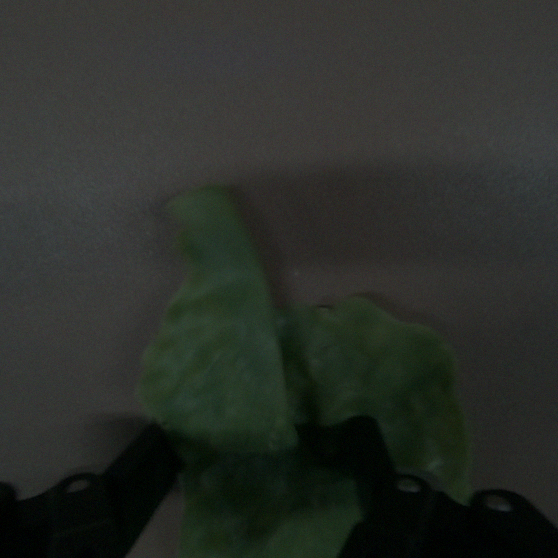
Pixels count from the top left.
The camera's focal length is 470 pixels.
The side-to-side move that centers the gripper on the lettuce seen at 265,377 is 0.1 inches to the right.
